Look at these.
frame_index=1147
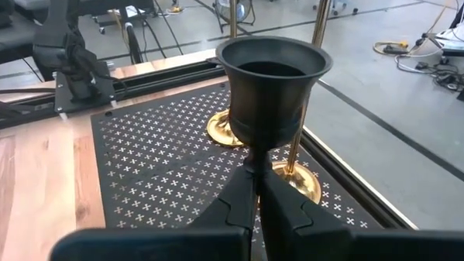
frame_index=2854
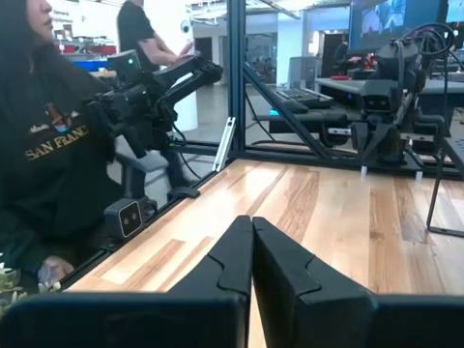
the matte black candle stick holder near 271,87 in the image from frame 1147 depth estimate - 0.08 metres
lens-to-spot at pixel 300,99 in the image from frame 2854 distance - 1.16 metres
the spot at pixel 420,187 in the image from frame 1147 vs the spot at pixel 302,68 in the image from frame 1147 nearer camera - the spot at pixel 302,68 in the image from frame 1147
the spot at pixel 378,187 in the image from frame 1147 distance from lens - 1.45 metres
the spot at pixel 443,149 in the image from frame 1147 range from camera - 1.69 metres
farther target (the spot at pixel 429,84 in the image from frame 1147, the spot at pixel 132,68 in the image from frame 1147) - the spot at pixel 429,84 in the image from frame 1147
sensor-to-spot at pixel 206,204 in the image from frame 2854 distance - 0.57 metres
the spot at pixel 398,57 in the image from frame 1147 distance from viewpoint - 2.82 metres
